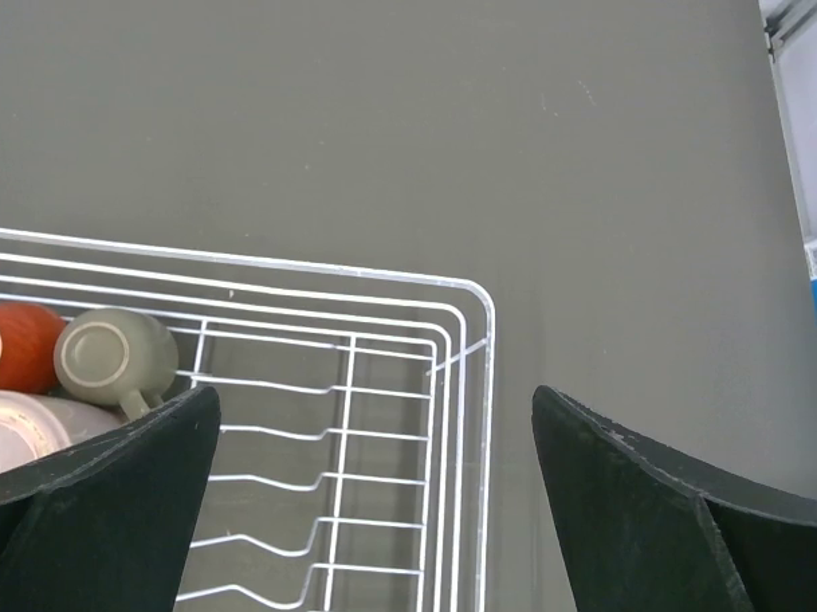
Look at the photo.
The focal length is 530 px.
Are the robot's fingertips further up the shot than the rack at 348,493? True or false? true
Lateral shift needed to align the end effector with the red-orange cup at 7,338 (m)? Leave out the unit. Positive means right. -0.225
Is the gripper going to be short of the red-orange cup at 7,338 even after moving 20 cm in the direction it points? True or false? false
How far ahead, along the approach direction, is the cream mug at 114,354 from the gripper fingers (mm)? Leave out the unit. 110
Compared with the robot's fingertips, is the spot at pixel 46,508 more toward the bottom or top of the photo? bottom
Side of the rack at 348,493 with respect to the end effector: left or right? left
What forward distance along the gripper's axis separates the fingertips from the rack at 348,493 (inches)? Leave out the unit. 2.9
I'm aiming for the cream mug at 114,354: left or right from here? left
